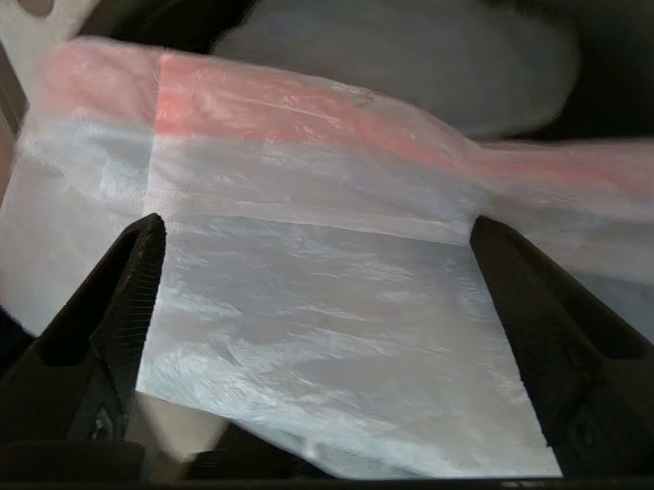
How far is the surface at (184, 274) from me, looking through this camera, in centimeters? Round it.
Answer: Approximately 14 centimeters
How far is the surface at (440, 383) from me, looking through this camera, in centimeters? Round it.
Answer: Approximately 13 centimeters
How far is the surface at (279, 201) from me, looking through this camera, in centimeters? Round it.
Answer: Approximately 13 centimeters
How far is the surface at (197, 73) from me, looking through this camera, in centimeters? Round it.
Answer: Approximately 13 centimeters
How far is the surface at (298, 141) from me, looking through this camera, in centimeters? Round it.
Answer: Approximately 13 centimeters
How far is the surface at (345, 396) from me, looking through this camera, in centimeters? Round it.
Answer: Approximately 14 centimeters
